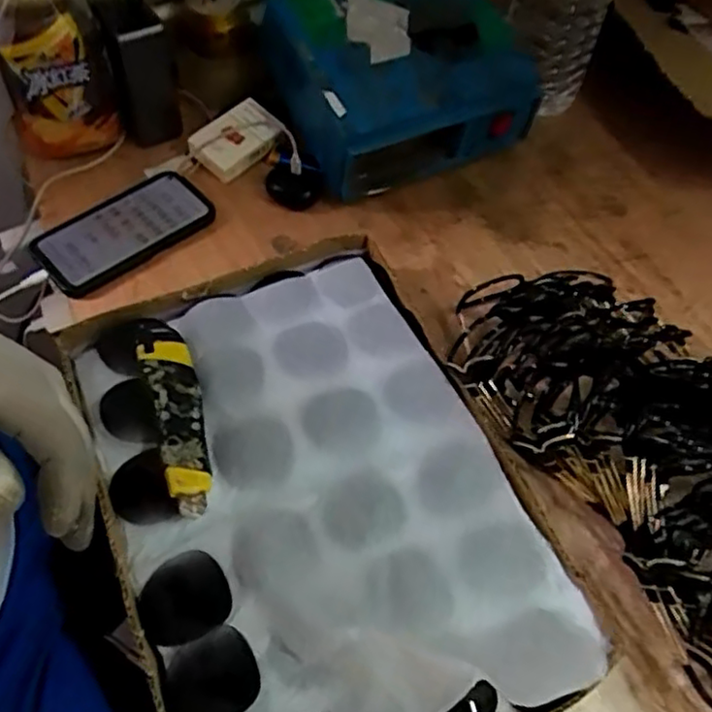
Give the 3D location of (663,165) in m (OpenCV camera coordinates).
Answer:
(0.351, -0.218, 0.773)

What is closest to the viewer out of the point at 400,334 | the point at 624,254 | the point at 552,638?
the point at 552,638

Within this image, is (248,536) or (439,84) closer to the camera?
(248,536)

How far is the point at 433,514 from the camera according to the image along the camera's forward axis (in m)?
0.48

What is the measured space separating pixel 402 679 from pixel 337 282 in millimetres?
326

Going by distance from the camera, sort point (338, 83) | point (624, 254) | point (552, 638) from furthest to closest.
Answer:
point (624, 254) > point (338, 83) > point (552, 638)

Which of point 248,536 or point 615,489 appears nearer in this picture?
point 248,536

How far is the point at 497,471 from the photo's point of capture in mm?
494

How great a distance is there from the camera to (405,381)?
53.5cm

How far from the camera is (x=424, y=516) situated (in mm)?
479

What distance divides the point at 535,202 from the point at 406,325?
0.785ft

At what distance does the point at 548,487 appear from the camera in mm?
544

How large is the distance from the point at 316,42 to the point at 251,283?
0.24 meters

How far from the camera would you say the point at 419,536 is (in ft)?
1.54

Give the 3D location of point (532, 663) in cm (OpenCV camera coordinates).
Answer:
(10.4, 18.2, 40.1)

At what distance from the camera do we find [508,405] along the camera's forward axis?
555 millimetres

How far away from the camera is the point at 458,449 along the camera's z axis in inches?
19.91

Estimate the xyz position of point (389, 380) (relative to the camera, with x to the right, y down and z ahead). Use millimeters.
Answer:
(26, 20, 536)

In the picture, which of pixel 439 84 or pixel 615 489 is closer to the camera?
pixel 615 489

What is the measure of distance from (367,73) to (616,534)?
46.9 cm

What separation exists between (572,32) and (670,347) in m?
0.36

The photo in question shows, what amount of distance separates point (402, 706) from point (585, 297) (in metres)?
0.36

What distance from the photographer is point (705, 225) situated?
0.72 metres
